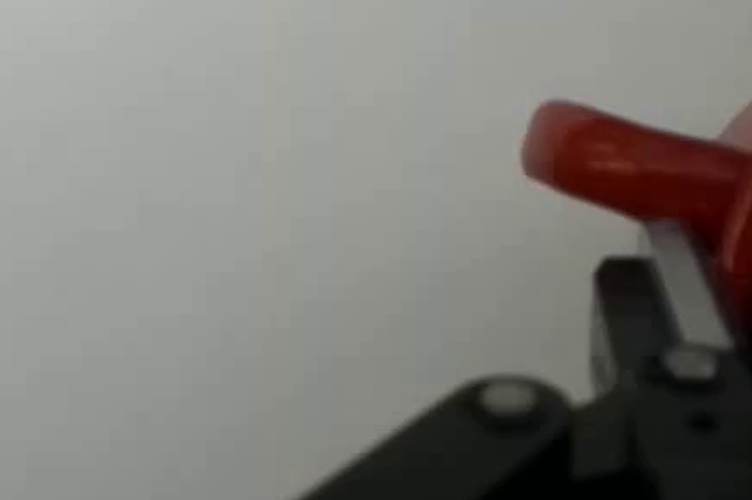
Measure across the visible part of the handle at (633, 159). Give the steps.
Actual size ≈ 1.2 cm
Edge pixels: (619, 213), (643, 125)
Size in pixels = √((643 − 619)² + (213 − 125)²) = 91 px
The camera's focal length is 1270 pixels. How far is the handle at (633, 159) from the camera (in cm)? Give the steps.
Distance from the camera = focal length × actual size ÷ size in pixels = 1270 × 1.2 ÷ 91 = 16.7 cm
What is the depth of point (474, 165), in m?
0.286
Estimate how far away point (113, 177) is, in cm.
30.1
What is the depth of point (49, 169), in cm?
30.3
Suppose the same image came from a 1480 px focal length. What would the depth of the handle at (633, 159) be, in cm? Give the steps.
Distance from the camera = focal length × actual size ÷ size in pixels = 1480 × 1.2 ÷ 91 = 19.5 cm
